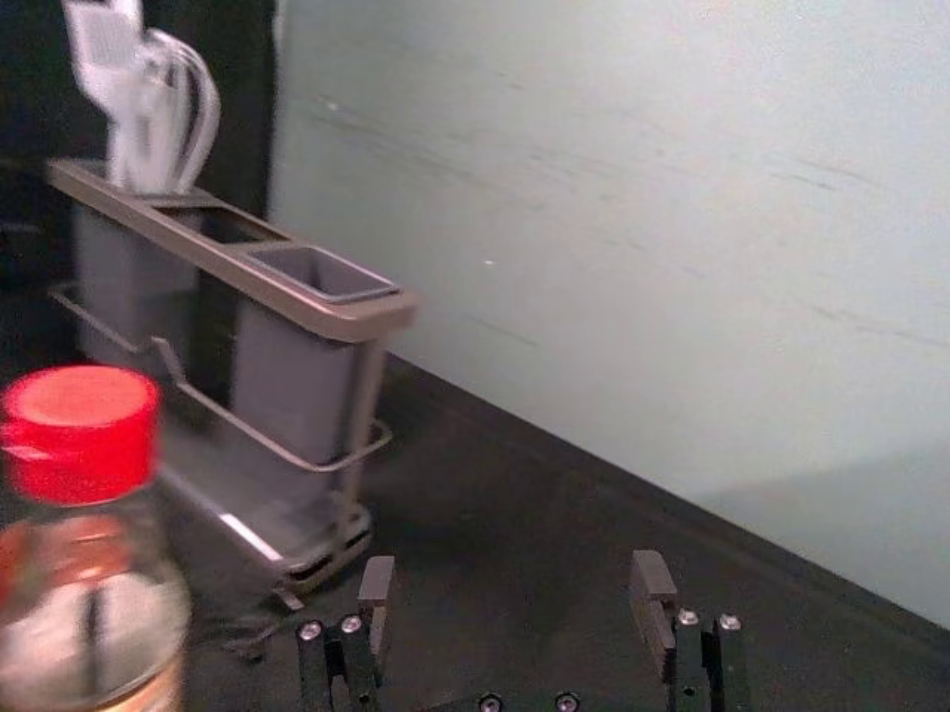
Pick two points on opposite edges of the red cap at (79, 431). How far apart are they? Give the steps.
Actual span: about 3.3 cm
Endpoints: (79, 367), (79, 503)
Span in the image = 503 - 367 = 136 px
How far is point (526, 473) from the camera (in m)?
0.466
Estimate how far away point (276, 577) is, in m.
0.310
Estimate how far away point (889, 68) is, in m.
0.582
